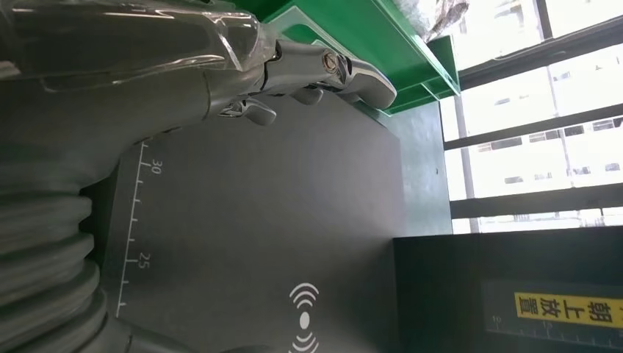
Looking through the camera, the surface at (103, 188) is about 6.3in away.
